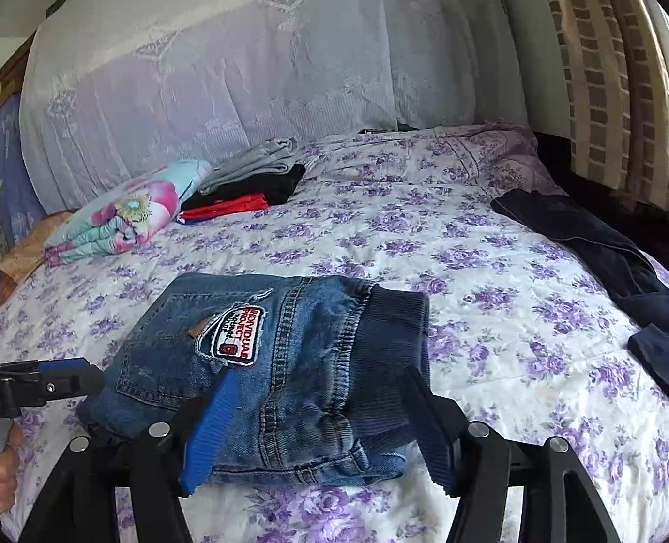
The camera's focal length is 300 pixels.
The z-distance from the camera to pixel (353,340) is 17 centimeters.
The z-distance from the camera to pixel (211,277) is 25 centimeters.
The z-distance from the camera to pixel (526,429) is 15 centimeters.
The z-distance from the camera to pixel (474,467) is 6 centimeters.
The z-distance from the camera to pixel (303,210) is 59 centimeters.
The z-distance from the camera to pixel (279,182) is 68 centimeters.
